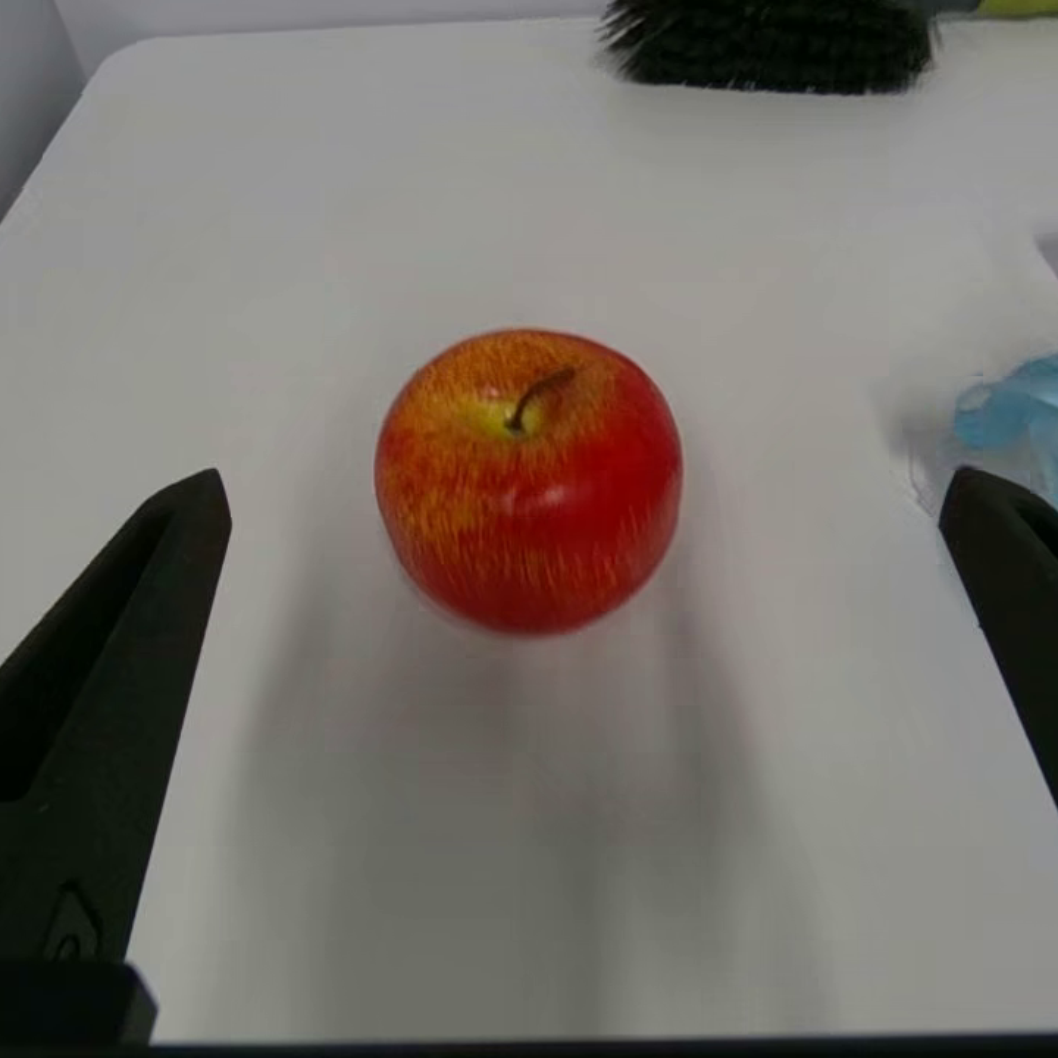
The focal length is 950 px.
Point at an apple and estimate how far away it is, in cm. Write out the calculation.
Location: (529, 450)
Edges: (375, 481), (681, 481)
Size in pixels = 681 − 375 = 306 px
True size ≈ 7.8 cm
Depth = focal length × true size / size in pixels = 950 × 7.8 / 306 = 24.2 cm
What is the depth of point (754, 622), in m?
0.272
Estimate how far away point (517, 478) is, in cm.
22.5
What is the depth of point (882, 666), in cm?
26.1
